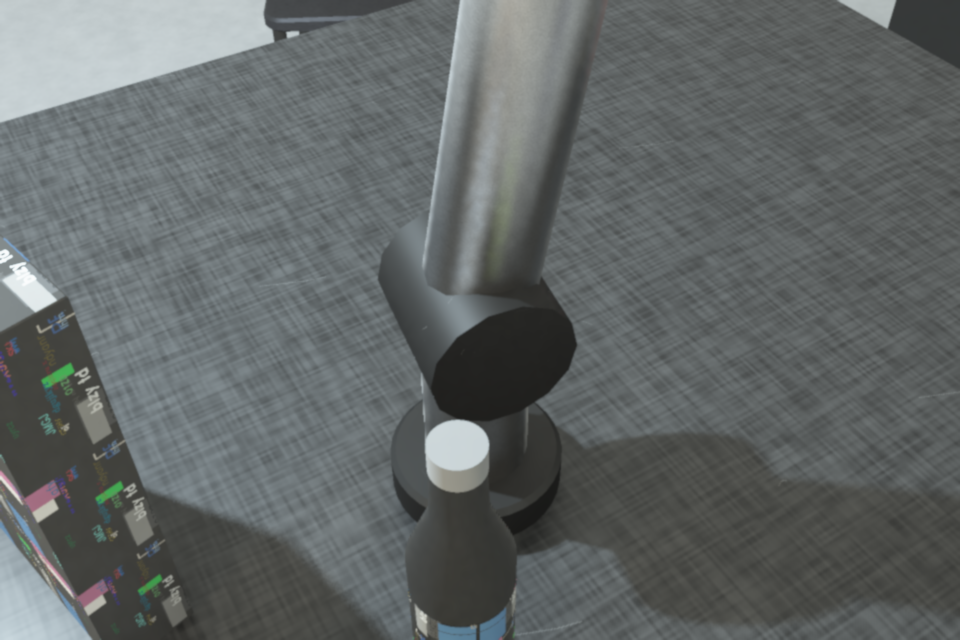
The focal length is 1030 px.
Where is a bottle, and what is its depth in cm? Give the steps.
Position in the image: (460, 545)
Endpoints: (413, 530), (509, 530)
Size in pixels = 509 - 413 = 96 px
Actual size ≈ 5.0 cm
Depth = focal length × actual size / size in pixels = 1030 × 5.0 / 96 = 53.6 cm
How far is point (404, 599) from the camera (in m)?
0.686
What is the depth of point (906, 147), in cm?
104.2
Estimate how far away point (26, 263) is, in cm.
49.2
